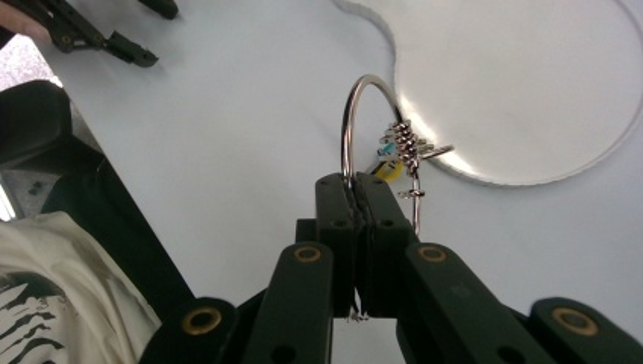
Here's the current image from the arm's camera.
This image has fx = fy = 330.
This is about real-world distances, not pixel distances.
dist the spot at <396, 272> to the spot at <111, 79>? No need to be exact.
approximately 0.37 metres
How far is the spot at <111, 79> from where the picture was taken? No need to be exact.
approximately 0.34 metres
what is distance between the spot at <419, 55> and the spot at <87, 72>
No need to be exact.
approximately 0.34 metres
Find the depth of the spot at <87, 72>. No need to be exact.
approximately 0.35 metres
